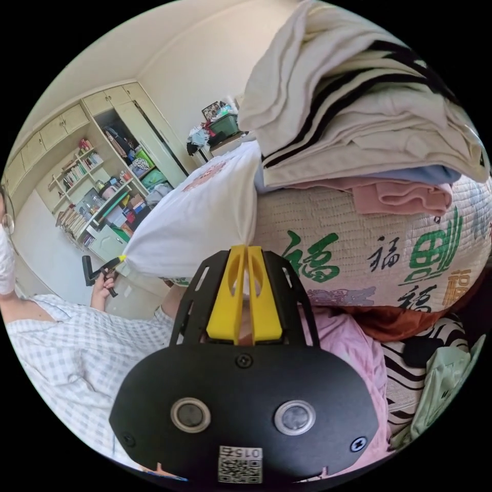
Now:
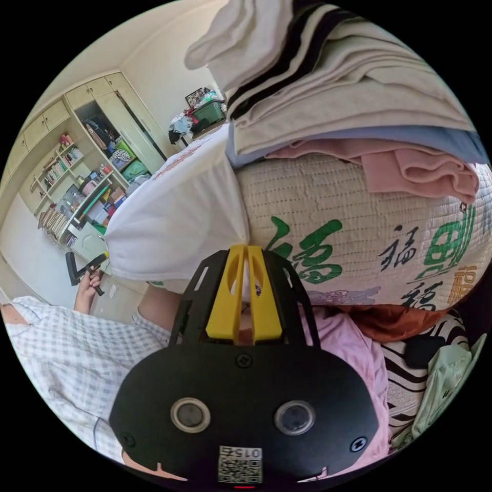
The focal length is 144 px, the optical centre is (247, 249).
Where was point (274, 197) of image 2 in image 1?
[290, 217]
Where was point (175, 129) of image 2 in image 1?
[192, 142]
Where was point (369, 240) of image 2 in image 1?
[359, 248]
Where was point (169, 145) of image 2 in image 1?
[187, 157]
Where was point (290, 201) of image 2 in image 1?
[301, 220]
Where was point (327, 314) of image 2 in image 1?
[332, 314]
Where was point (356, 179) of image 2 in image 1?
[348, 203]
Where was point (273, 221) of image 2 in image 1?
[289, 234]
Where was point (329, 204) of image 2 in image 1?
[329, 222]
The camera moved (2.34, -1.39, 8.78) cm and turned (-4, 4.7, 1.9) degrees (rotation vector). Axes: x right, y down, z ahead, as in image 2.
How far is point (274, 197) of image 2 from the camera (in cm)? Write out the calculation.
Same point in image 1: (290, 217)
Lens distortion: small
Without the rotation = (290, 217) rotated by (4, -4.7, -1.9) degrees = (277, 206)
Parallax in y = 206 - 197 = 9 px, too small to triangulate
Depth by eye: about 20.3 cm
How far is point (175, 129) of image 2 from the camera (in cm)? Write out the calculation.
Same point in image 1: (192, 142)
Lens distortion: too large to triangulate
Depth by eye: about 172.6 cm
